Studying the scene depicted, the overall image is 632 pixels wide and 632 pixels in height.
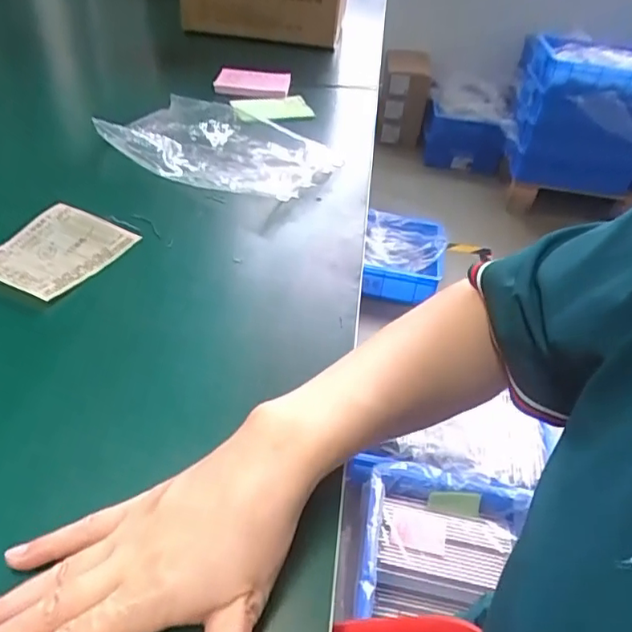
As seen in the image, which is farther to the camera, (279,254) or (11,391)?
(279,254)

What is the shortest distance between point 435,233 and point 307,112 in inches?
42.50

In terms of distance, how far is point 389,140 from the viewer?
2482 millimetres

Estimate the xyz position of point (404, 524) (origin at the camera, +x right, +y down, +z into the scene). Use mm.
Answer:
(158, 370, 1026)

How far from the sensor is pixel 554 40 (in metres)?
1.789

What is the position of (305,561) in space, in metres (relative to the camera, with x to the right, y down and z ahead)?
(-0.005, 0.125, 0.295)

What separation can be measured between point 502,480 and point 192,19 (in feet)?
3.326

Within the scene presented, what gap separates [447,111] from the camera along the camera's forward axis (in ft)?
7.802

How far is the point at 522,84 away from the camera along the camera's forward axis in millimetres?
2192

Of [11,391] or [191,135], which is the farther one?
[191,135]

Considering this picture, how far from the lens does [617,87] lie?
5.793 feet

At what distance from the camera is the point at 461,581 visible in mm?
964

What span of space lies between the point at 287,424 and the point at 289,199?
321 millimetres

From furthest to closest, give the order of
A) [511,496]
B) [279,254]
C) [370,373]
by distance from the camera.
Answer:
1. [511,496]
2. [279,254]
3. [370,373]

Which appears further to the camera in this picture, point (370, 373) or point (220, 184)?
point (220, 184)

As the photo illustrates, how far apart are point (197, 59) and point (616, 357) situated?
1.084 m

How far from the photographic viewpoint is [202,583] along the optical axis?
25.0 cm

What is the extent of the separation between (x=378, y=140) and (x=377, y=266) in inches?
39.09

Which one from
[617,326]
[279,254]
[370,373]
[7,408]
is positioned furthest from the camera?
[279,254]

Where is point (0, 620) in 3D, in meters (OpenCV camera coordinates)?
(-0.138, 0.133, 0.252)

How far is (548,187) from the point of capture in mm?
2047

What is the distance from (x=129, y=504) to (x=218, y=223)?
29.8 centimetres

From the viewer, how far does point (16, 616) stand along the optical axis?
251 millimetres
